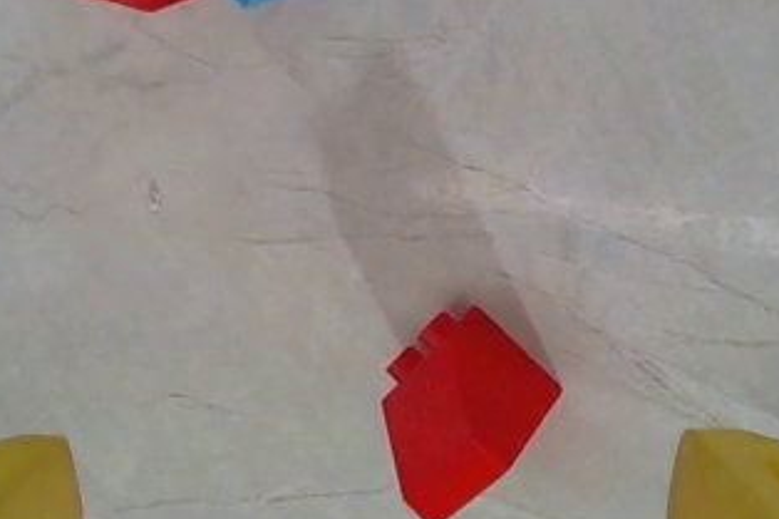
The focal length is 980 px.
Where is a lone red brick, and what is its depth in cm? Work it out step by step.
Location: (470, 413)
Edges: (395, 471), (519, 346)
Size in the image = sqrt((519 - 395)^2 + (471 - 346)^2) = 176 px
Actual size ≈ 4.1 cm
Depth = focal length * actual size / size in the image = 980 * 4.1 / 176 = 22.8 cm
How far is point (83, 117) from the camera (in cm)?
29.1
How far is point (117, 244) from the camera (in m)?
0.303
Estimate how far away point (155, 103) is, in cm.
27.2
